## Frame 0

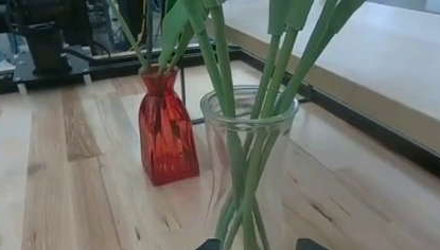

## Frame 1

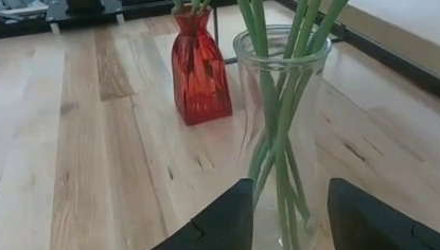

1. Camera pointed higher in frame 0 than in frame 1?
yes
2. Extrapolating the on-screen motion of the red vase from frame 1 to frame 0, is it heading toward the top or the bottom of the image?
the bottom
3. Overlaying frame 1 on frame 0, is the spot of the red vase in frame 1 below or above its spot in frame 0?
above
